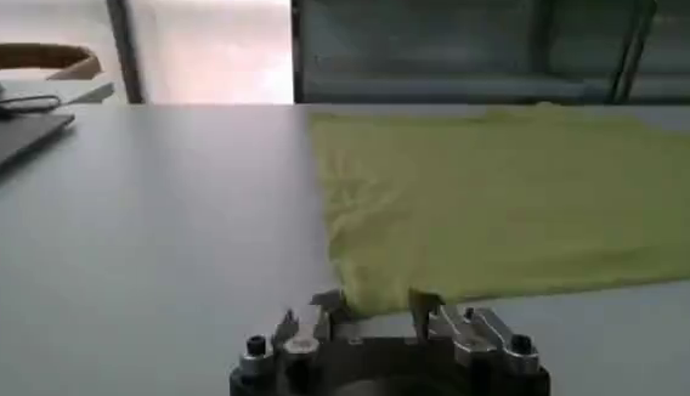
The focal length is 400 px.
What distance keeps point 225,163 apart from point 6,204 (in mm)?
181

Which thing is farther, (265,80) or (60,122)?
(265,80)

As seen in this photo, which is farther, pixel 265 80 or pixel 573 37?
pixel 265 80

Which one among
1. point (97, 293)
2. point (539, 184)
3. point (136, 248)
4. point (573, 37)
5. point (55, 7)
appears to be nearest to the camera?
point (97, 293)

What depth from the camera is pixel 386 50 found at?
1.518m

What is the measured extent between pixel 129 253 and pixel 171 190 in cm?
10.1

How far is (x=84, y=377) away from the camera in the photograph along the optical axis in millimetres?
182

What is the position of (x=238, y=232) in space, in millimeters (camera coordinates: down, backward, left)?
(26, -297, 78)

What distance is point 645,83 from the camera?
1354 mm

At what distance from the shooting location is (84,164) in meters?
0.408

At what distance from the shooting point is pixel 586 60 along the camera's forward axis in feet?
4.253

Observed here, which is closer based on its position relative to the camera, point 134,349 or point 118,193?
point 134,349

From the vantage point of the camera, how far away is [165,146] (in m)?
0.462

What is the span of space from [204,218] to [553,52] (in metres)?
1.539

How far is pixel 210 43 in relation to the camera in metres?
1.647

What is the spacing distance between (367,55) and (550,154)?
1175mm

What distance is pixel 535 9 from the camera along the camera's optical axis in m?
1.502

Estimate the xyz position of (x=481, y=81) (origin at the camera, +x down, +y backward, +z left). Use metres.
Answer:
(-0.361, -1.240, -0.425)

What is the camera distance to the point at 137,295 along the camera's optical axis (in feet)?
0.763

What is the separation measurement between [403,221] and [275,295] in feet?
0.409

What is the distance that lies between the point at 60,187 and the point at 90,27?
1620 mm

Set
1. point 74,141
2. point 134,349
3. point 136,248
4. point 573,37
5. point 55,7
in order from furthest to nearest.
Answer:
point 55,7
point 573,37
point 74,141
point 136,248
point 134,349

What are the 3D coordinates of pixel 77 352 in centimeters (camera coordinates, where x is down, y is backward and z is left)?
(7.5, -19.4, 13.0)
